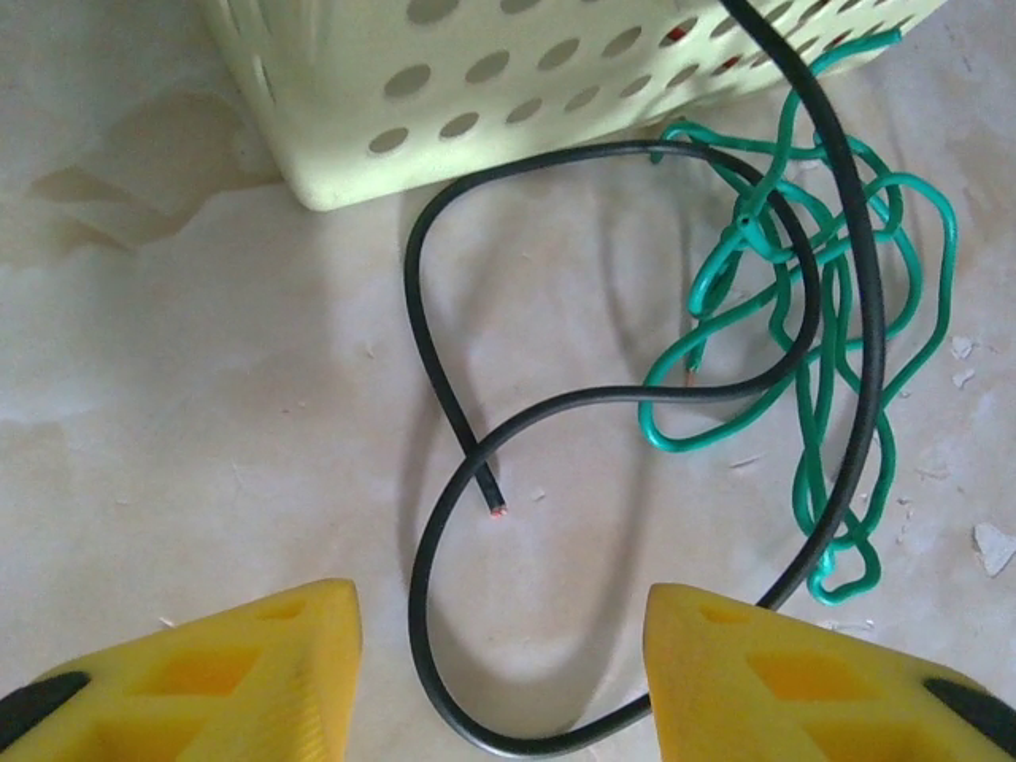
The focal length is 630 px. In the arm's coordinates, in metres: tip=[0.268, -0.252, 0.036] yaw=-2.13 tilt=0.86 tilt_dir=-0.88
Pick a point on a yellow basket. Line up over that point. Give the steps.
Yellow basket: pixel (477, 96)
Going straight down, the gripper lands at: (459, 613)
Gap right in the picture ≈ -0.009 m (measured in the arm's xy plane; from this camera angle, the point appears right of the landing spot)
Gap up in the picture ≈ 0.085 m
Picture right, in the arm's axes = (cos(yaw), sin(yaw)) = (cos(-2.13), sin(-2.13)) = (-0.531, -0.848)
Picture up, in the arm's axes = (-sin(yaw), cos(yaw)) = (0.848, -0.531)
Move = gap right × picture right + gap up × picture up = -0.009 × (-0.531, -0.848) + 0.085 × (0.848, -0.531) = (0.077, -0.038) m
New position = tip + move = (0.268, -0.252) + (0.077, -0.038) = (0.345, -0.290) m
Length of the move = √(0.077² + (-0.038)²) = 0.086 m
Lined up before the move (within 0.02 m)? 0.086 ≥ 0.02, so no
